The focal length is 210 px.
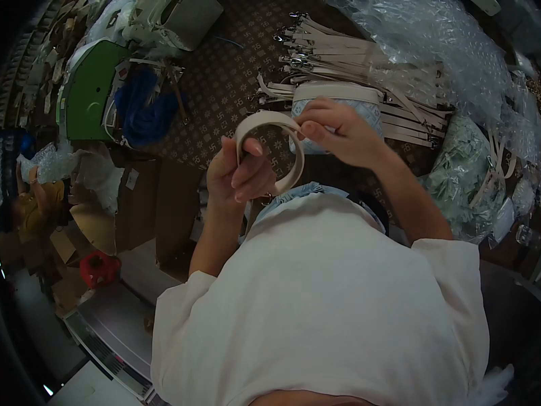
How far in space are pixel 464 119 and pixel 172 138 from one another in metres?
0.870

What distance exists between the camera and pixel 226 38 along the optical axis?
1.625 ft

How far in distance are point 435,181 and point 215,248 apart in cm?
51.1

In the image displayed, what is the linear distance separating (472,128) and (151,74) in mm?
1016

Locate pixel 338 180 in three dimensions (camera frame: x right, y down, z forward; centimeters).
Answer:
(17.1, -5.7, 50.2)

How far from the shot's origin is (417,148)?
0.437 meters

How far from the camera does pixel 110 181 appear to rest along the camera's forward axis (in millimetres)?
1086

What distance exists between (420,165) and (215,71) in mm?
652

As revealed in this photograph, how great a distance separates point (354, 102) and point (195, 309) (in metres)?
0.463

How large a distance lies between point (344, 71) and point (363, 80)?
52mm

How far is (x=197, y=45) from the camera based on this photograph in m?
0.516

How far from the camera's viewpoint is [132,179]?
2.591 feet

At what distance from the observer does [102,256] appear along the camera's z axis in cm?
169.7

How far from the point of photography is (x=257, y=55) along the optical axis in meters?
0.489

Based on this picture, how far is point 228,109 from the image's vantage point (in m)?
0.542

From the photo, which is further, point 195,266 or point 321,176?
point 321,176

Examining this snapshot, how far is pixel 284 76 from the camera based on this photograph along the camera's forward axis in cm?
47.4

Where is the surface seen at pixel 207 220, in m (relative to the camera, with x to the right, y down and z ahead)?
(-0.094, 0.025, 0.301)

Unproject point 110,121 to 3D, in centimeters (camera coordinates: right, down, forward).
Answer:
(-64.8, -32.0, 59.6)
